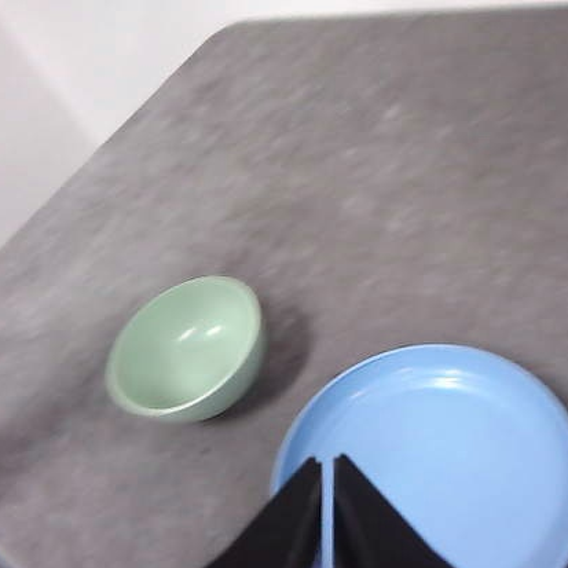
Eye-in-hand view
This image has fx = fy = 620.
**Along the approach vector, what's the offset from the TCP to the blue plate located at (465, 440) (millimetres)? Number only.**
263

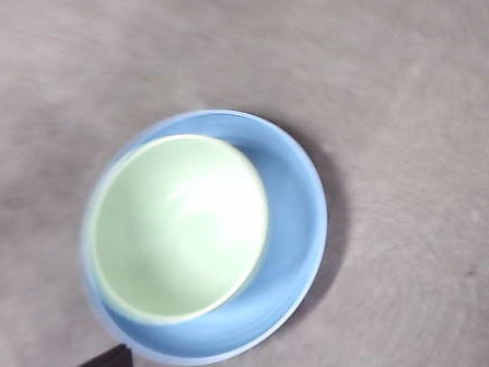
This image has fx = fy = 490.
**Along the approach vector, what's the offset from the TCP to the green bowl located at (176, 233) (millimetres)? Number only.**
263

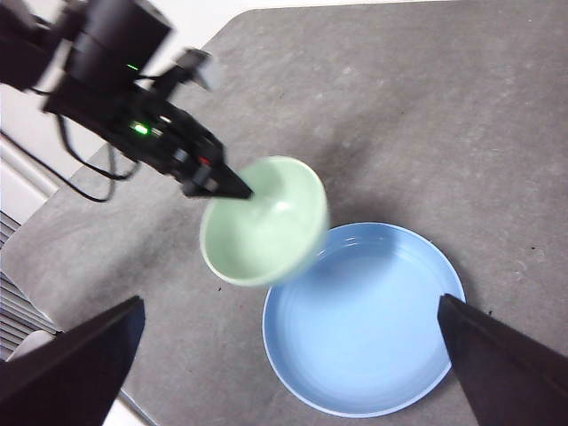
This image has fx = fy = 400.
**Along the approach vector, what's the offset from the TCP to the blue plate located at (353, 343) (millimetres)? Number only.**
212

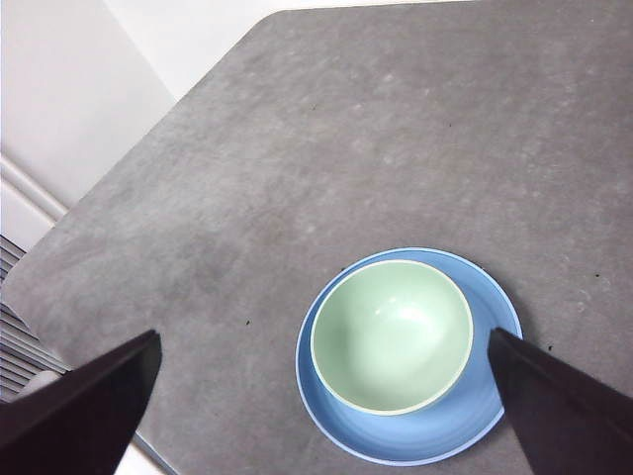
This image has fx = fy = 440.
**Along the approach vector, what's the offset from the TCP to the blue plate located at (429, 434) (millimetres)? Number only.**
172

